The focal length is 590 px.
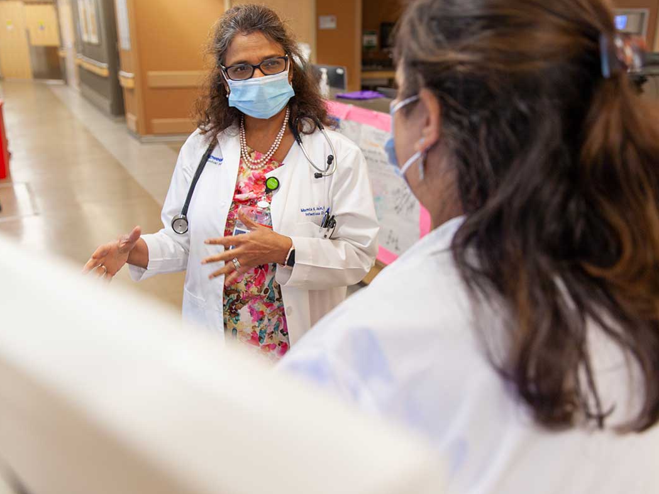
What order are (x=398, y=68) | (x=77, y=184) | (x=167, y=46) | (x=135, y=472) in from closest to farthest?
(x=135, y=472)
(x=398, y=68)
(x=77, y=184)
(x=167, y=46)

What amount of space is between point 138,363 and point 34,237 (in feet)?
15.8

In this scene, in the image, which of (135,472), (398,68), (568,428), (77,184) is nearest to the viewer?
(135,472)

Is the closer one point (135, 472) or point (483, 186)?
point (135, 472)

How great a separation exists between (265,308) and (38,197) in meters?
4.86

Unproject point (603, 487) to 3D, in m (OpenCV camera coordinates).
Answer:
(0.28, 0.25, 0.63)

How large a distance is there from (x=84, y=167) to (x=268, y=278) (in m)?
5.88

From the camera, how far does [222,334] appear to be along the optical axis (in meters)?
1.59

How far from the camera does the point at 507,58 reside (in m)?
0.61

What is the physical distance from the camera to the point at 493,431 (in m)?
0.57

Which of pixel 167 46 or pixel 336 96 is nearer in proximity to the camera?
pixel 336 96

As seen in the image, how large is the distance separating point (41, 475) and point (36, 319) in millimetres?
90

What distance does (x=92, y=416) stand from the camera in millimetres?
229

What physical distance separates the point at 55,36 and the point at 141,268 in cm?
1999

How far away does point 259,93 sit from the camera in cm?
162

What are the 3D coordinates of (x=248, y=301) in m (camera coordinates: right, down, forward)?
(-0.22, 0.15, 1.61)

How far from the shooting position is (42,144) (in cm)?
803

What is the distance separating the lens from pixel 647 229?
60 centimetres

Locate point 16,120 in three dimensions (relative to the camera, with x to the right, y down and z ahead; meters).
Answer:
(-5.44, -2.19, 10.02)

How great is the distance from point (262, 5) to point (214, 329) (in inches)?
37.2

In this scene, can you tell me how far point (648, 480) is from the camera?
0.67 m

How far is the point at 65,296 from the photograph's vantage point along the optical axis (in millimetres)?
277

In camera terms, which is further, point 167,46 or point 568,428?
point 167,46
